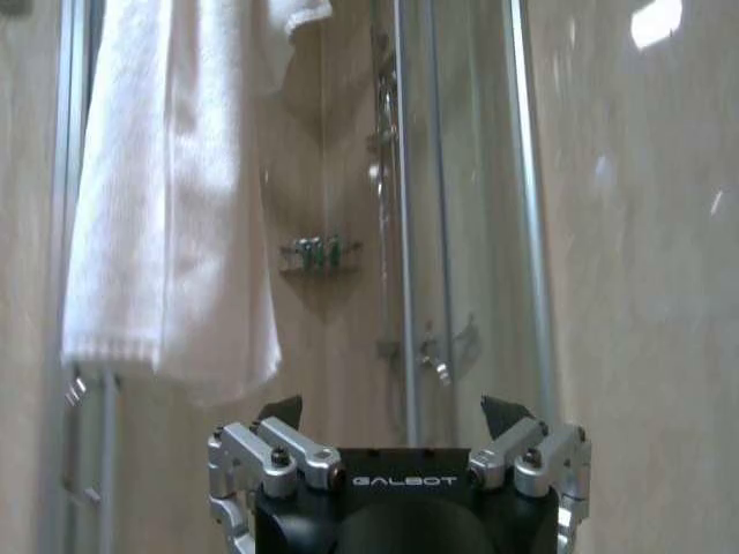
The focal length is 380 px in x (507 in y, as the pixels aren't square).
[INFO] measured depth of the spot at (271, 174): 140 cm
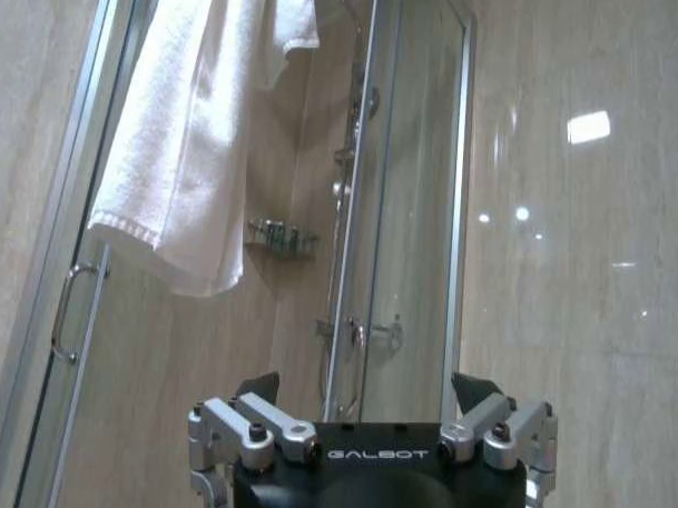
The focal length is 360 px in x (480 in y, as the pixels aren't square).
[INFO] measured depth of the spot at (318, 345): 140 cm
